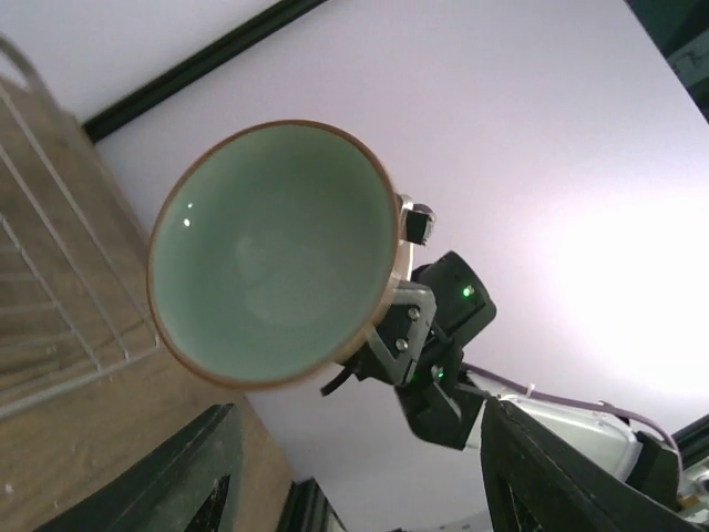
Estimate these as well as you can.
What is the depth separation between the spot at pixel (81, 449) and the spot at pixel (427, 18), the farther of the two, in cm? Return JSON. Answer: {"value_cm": 42.1}
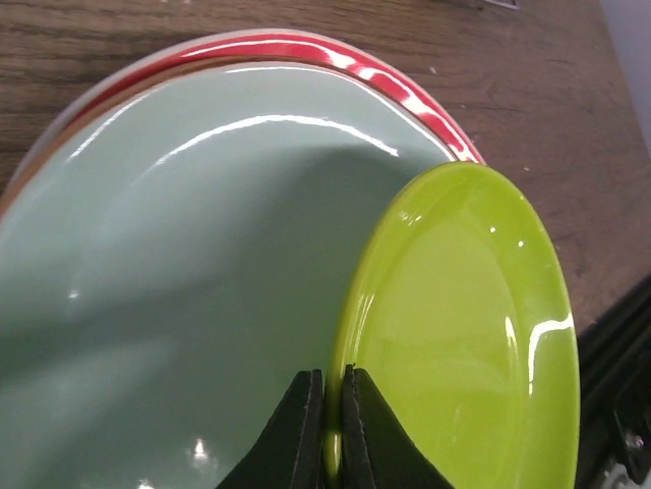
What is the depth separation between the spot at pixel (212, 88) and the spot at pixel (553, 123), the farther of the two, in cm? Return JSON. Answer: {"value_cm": 26.1}
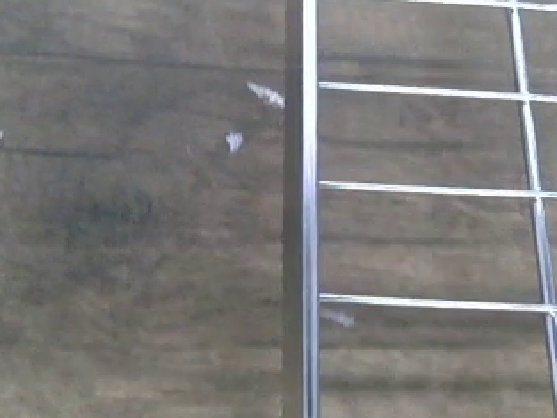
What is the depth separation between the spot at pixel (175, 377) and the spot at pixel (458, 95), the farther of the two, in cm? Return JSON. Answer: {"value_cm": 4.2}
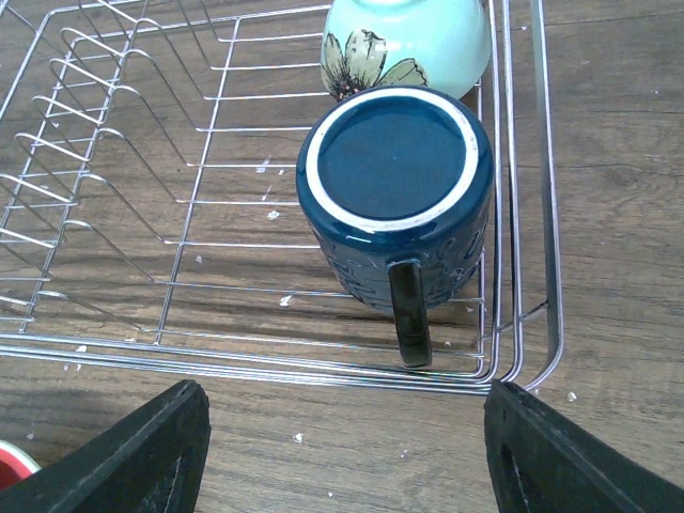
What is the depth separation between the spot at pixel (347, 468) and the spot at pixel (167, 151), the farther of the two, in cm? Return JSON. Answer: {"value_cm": 11.5}
